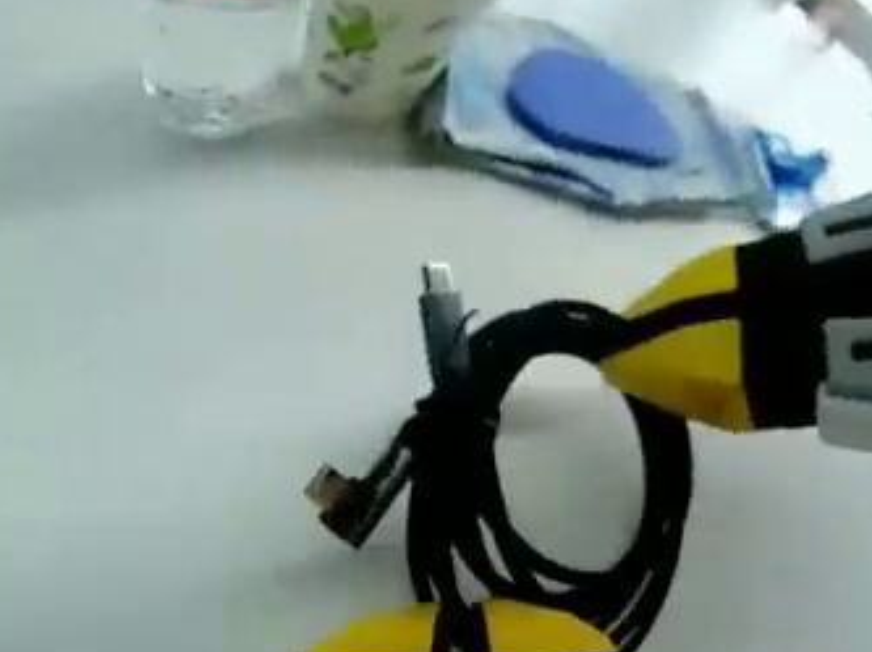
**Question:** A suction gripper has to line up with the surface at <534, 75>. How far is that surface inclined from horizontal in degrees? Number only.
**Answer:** 5

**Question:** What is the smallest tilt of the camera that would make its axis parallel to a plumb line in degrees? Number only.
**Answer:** 35

